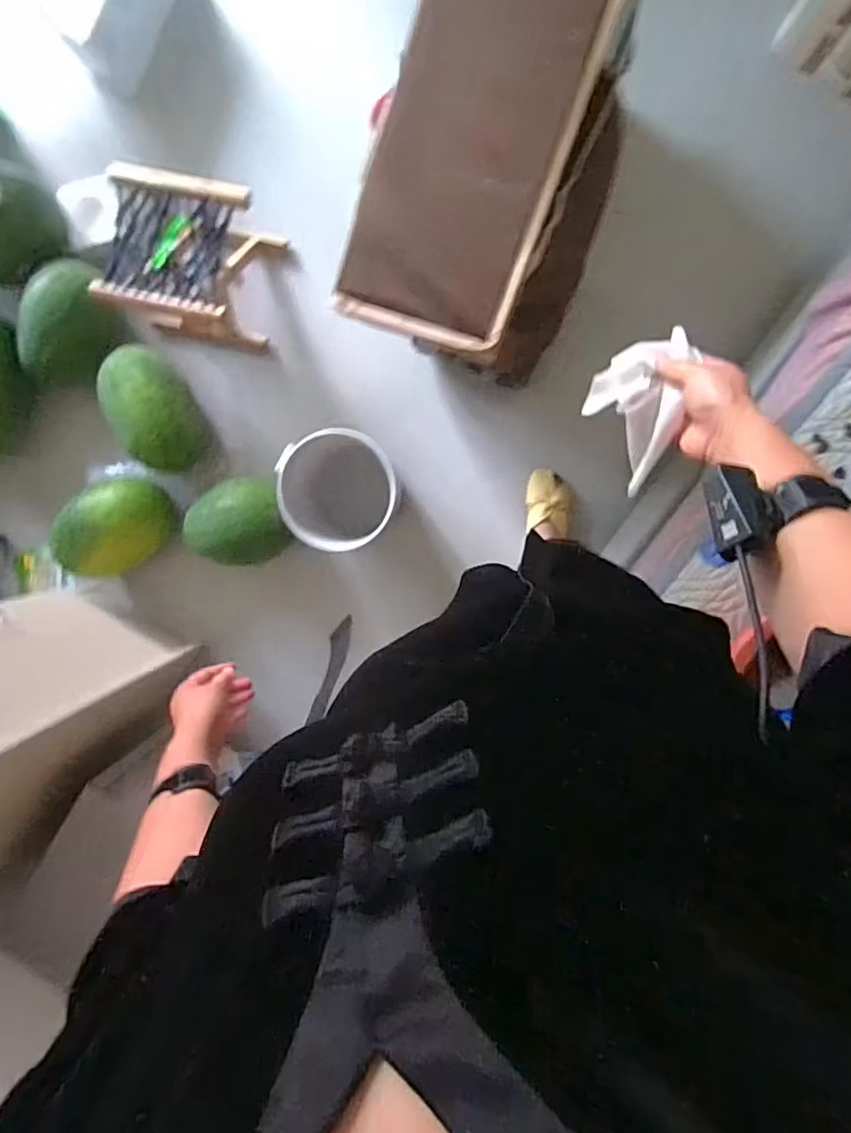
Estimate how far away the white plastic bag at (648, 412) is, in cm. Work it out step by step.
Endpoints: (679, 326), (629, 497)
Real size ≈ 17.4 cm
Size in pixels = √((679 - 629)² + (497 - 326)²) = 178 px
Focal length ≈ 600 px
Depth = focal length × real size / size in pixels = 600 × 17.4 / 178 = 58.7 cm
